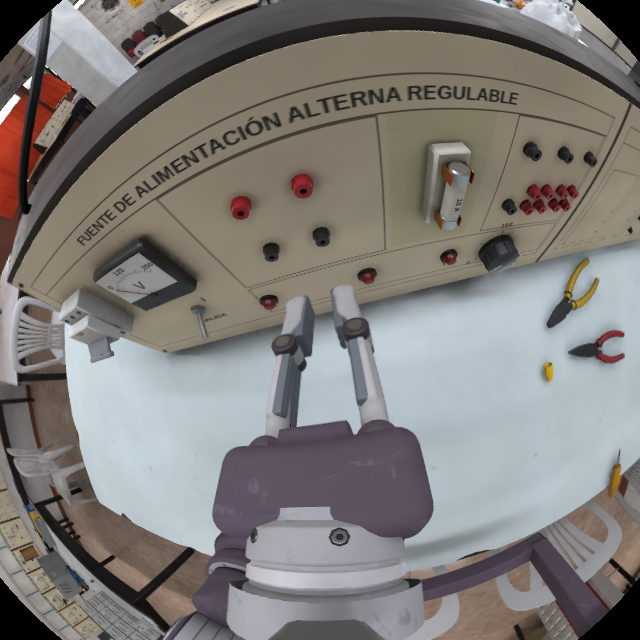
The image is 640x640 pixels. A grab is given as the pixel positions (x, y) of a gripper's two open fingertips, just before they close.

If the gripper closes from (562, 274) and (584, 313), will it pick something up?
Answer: Yes

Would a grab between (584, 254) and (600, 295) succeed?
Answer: No

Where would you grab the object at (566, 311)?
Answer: [[563, 275], [581, 313]]

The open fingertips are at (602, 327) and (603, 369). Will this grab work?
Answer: Yes

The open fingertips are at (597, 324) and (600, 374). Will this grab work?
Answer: Yes

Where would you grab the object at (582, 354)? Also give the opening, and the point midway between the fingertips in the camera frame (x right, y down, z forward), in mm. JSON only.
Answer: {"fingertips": [[601, 329], [601, 367]], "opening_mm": 66, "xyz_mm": [488, 49, 223]}

